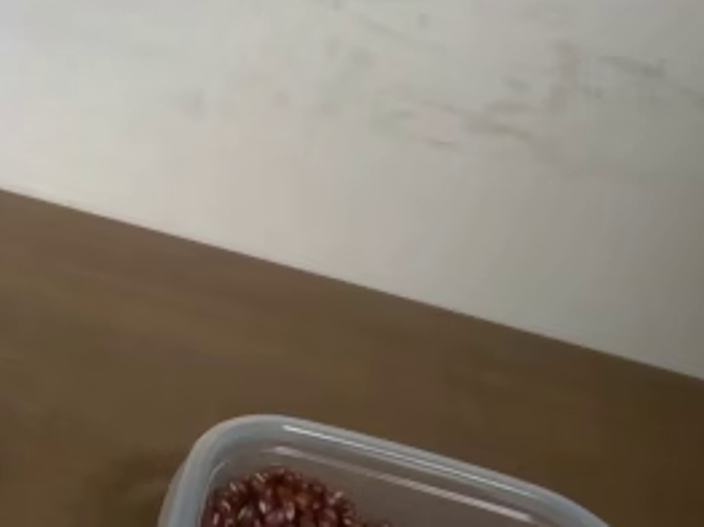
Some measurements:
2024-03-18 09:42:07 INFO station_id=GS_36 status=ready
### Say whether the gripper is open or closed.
Can't tell; no gripper is visible.

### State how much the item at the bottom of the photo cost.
The photo can't show what it cost, so I can't tell.

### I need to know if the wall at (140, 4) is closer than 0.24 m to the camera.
nope

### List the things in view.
A clear plastic container holding small dark red beans, a brown surface and a whitish wall with smudges.

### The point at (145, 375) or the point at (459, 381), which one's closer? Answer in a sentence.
Between the point at (459, 381) and the point at (145, 375), the one more in the foreground is the point at (145, 375).

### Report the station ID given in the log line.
GS_36

